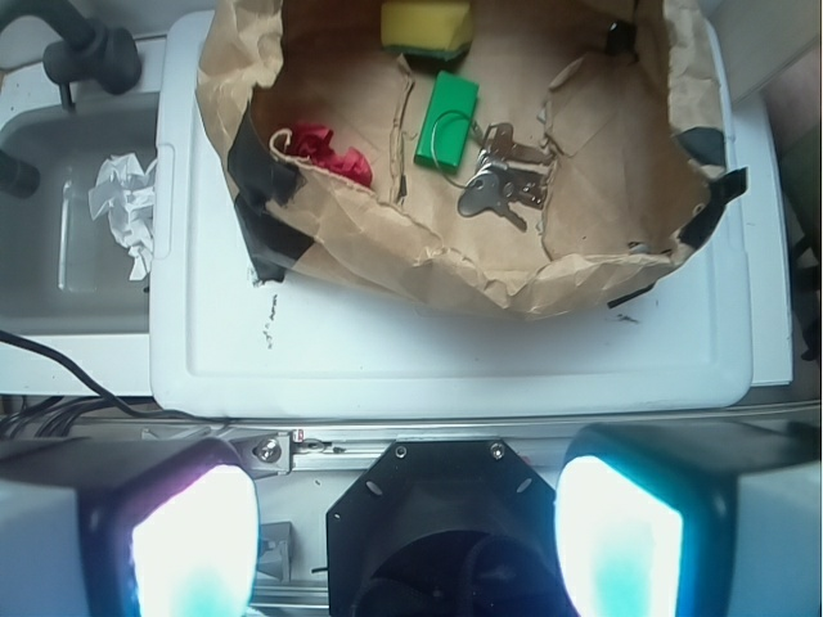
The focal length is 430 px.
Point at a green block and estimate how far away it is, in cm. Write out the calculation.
Pixel: (446, 121)
Endpoints: (426, 116), (469, 128)
Size in pixels = √((469 - 426)² + (128 - 116)²) = 45 px
True size ≈ 3.0 cm
Depth = focal length × true size / size in pixels = 430 × 3.0 / 45 = 28.7 cm
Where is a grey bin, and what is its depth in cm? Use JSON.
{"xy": [76, 220], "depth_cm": 33.5}
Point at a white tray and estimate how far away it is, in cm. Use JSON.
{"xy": [386, 347], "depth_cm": 28.4}
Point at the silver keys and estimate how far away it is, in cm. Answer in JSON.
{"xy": [495, 180], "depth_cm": 28.5}
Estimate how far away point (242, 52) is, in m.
0.186
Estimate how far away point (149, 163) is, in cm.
32.1
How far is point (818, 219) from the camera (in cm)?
28.0
